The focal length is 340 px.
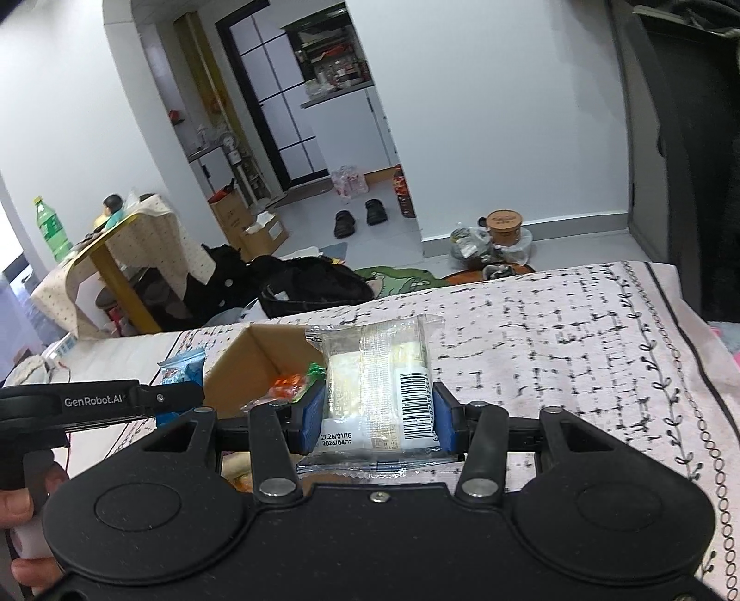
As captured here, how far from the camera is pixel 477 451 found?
71 millimetres

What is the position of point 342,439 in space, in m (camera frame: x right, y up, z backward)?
(-0.014, -0.049, -0.120)

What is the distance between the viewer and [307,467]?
118 millimetres

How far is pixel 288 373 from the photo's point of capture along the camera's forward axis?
0.405m

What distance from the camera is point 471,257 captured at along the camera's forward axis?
1.238 metres

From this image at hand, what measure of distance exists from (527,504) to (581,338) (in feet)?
1.064

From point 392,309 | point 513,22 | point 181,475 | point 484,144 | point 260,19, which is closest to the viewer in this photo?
point 181,475

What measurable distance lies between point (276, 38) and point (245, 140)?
3.405ft

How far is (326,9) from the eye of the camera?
1.820 meters

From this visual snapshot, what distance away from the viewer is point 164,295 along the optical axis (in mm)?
1501

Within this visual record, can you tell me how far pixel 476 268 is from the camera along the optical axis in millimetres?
1281

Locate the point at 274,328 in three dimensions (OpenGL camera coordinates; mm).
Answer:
(-114, -25, -360)

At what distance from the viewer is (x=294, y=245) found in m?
2.040

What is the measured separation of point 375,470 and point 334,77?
2.761 metres

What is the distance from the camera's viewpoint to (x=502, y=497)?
0.177 feet

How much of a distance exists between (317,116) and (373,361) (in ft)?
8.513

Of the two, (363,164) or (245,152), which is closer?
(363,164)

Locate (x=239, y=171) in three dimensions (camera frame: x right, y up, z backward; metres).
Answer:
(-1.284, 1.213, -2.812)

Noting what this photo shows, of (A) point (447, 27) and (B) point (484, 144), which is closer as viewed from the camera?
(A) point (447, 27)

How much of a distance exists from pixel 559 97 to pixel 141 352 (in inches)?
58.62

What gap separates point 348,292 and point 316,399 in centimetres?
111.1

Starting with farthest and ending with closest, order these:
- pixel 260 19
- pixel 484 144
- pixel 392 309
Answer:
1. pixel 260 19
2. pixel 484 144
3. pixel 392 309

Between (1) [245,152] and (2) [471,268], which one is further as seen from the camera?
(1) [245,152]
